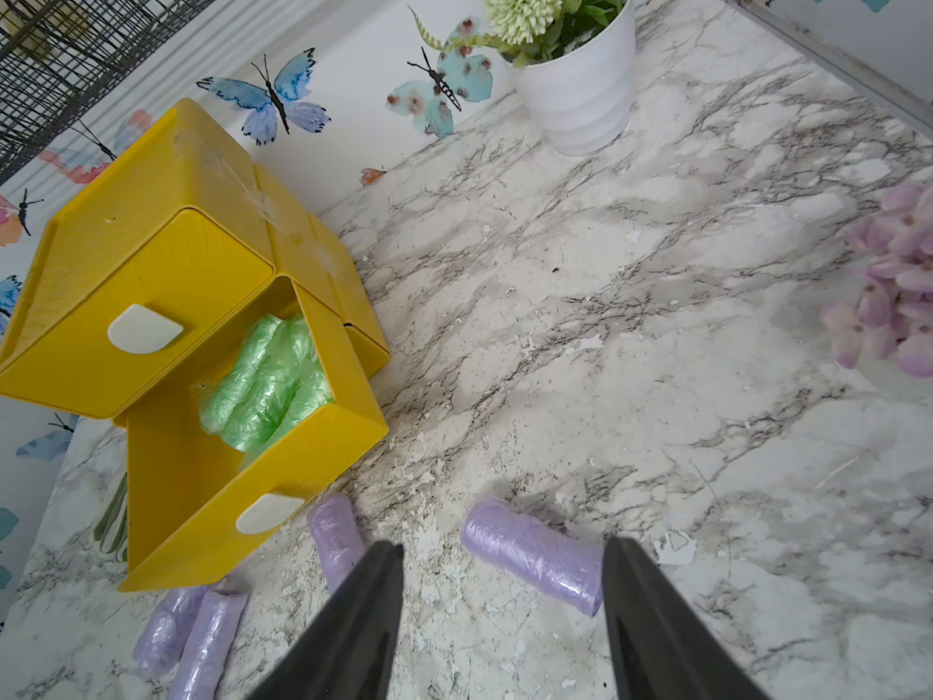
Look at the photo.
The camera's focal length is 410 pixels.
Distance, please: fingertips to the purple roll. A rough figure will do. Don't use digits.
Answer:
nineteen centimetres
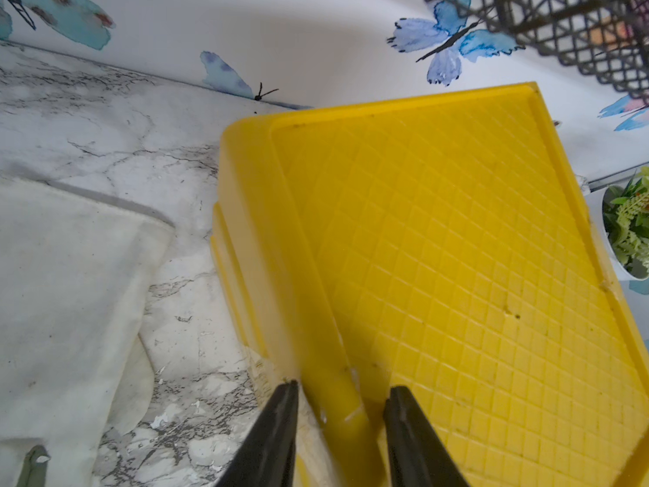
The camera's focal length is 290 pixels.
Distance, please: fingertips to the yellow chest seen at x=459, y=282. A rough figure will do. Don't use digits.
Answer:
seven centimetres
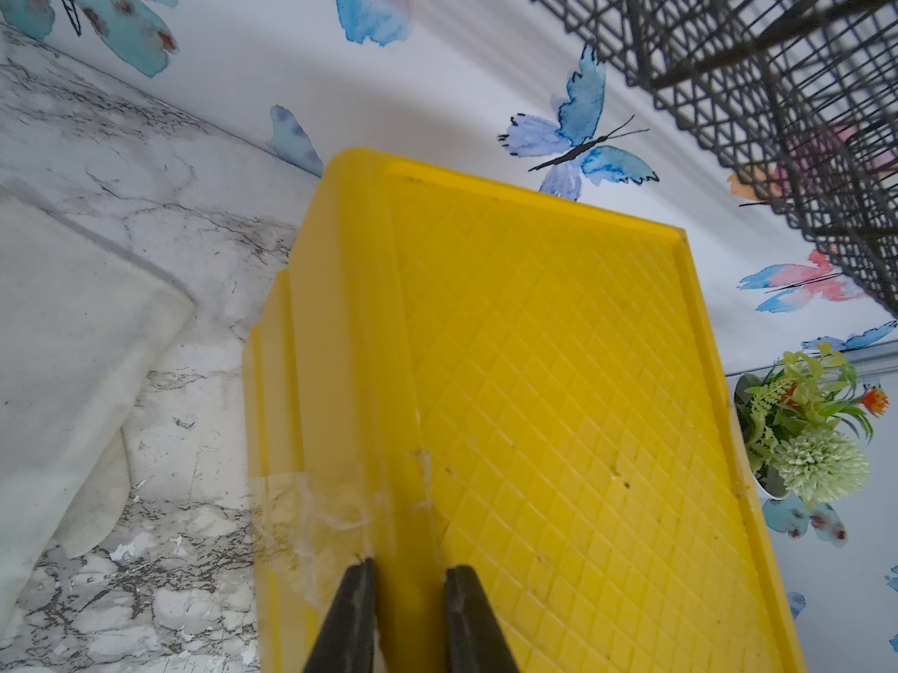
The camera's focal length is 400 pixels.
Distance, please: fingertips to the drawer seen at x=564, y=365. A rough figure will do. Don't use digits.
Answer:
eight centimetres
